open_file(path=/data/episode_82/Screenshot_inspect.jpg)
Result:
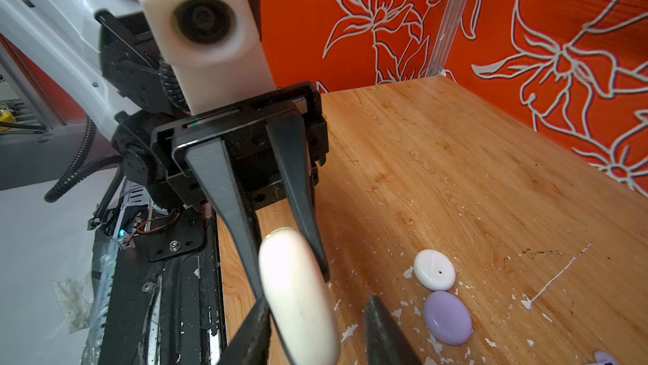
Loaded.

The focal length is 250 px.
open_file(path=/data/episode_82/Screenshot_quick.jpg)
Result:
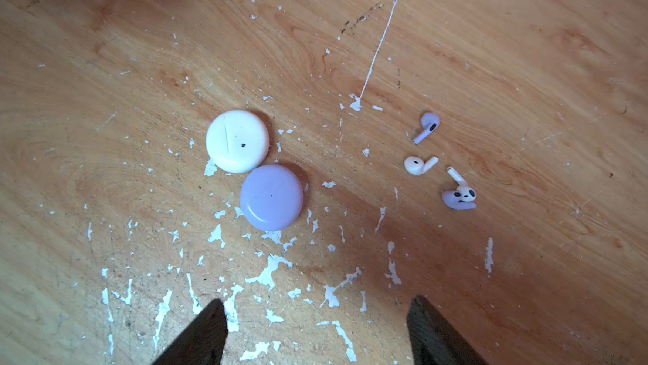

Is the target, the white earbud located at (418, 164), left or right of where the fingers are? right
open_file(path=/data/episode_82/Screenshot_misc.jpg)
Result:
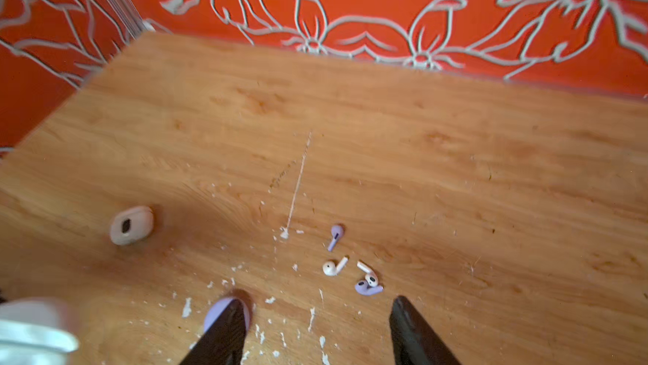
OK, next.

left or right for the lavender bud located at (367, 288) right
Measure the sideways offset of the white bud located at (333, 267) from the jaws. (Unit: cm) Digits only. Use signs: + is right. 2.0
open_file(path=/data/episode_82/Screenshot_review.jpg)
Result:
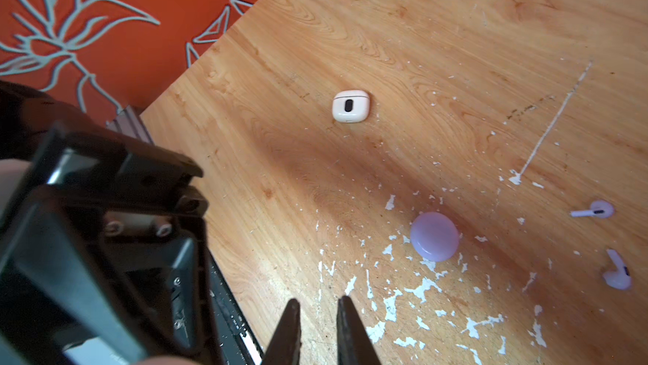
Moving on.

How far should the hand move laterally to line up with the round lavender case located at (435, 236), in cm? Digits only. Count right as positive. 12.9
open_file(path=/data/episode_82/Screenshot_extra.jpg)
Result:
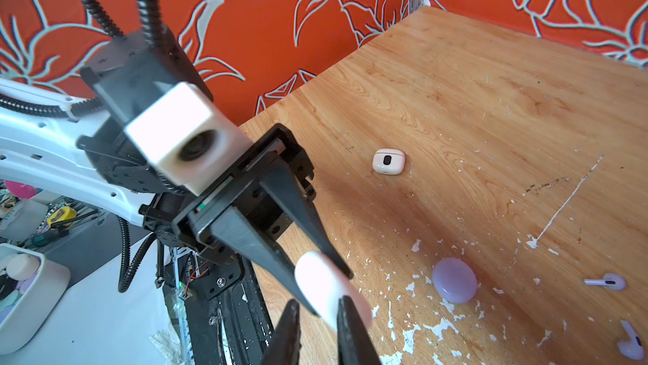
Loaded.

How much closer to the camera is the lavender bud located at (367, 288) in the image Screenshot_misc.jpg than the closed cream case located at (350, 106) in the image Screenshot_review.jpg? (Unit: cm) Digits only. 6.4
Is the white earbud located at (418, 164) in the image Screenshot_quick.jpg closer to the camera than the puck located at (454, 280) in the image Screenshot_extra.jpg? yes
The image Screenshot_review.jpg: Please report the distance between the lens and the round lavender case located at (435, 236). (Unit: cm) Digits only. 26.9
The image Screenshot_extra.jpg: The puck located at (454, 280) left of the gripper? no
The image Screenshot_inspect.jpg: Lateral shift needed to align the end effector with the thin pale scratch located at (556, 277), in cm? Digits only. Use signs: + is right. 31.6
